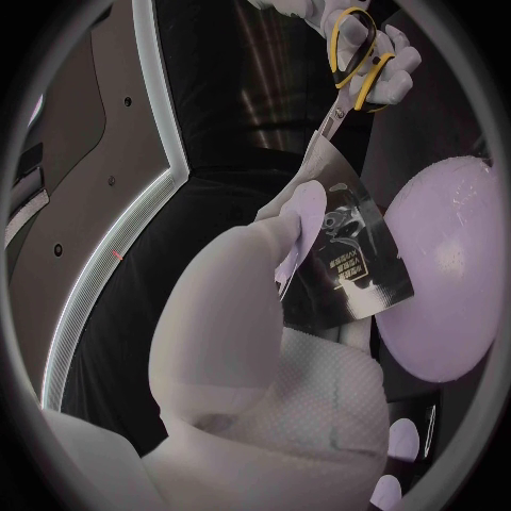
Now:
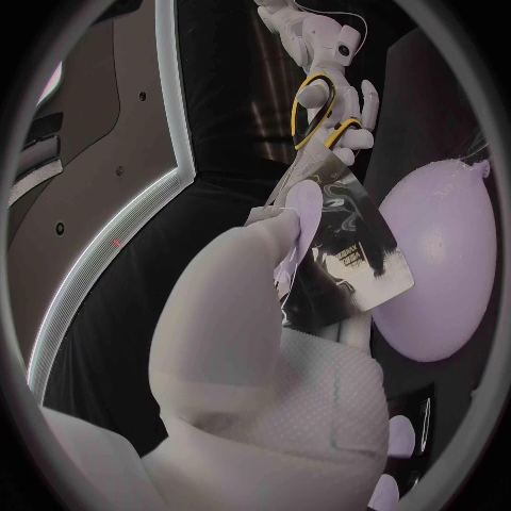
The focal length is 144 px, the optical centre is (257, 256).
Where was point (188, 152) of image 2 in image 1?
[180, 151]
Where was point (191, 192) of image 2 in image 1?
[186, 191]
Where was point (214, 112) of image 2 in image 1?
[203, 106]
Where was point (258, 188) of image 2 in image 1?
[254, 179]
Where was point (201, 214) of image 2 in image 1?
[198, 212]
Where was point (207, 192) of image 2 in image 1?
[202, 188]
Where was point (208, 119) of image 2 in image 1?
[197, 114]
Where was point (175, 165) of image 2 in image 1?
[167, 166]
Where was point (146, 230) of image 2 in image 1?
[144, 236]
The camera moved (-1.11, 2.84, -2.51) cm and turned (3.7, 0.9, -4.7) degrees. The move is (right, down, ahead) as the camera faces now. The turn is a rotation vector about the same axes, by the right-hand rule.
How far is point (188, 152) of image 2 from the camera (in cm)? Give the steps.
In image 1: (180, 151)
Lens distortion: too large to triangulate
Depth by eye ~ 136.5 cm
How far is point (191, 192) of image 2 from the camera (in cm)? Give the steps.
In image 1: (186, 191)
Lens distortion: too large to triangulate
Depth by eye ~ 141.6 cm
